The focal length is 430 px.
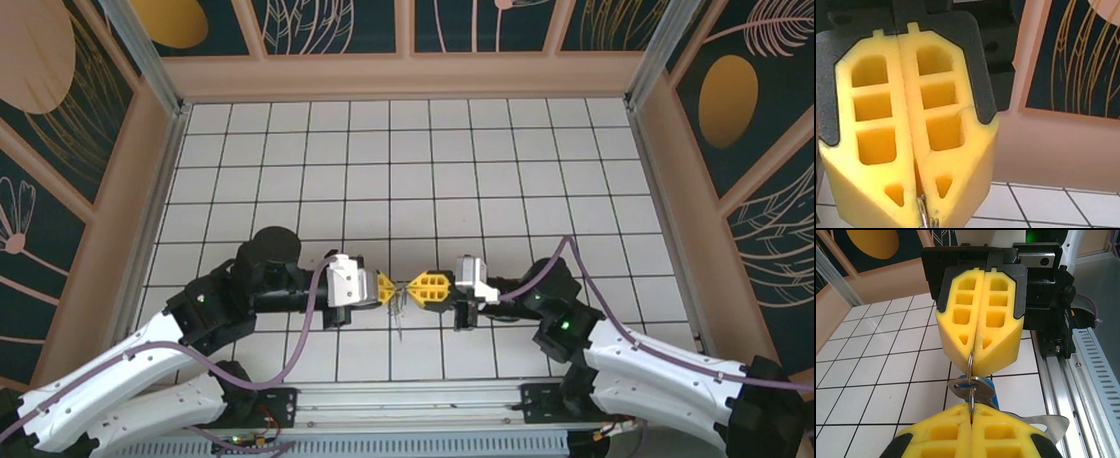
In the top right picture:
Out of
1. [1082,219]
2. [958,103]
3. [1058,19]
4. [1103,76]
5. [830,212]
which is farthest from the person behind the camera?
[1103,76]

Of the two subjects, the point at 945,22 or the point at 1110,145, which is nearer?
the point at 945,22

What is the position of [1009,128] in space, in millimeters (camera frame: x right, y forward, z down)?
(73, 783, 26)

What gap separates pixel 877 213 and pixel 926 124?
0.028 meters

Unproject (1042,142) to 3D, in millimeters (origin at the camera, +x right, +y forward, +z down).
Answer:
(132, 797, 50)

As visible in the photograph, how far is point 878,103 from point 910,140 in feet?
0.052

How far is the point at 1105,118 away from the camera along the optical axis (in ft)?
2.650

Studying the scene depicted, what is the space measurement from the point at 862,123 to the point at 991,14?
0.262 ft

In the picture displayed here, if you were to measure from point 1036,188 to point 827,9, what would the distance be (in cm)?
63.3

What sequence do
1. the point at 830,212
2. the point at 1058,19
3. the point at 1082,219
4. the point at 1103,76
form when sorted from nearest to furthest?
the point at 830,212
the point at 1082,219
the point at 1058,19
the point at 1103,76

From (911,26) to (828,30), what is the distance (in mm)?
26

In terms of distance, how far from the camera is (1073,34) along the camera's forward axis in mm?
742

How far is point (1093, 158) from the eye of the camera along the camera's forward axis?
82.7 centimetres

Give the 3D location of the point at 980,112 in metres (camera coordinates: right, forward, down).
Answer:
(0.003, 0.125, 0.000)

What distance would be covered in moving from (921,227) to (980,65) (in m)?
0.052

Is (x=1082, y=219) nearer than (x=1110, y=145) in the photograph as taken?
Yes

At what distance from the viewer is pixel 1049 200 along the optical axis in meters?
0.708

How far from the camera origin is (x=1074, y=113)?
793mm

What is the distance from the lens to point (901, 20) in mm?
137

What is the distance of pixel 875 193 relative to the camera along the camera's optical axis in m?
0.111

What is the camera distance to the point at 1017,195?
697 millimetres

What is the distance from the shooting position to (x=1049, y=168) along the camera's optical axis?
814 millimetres
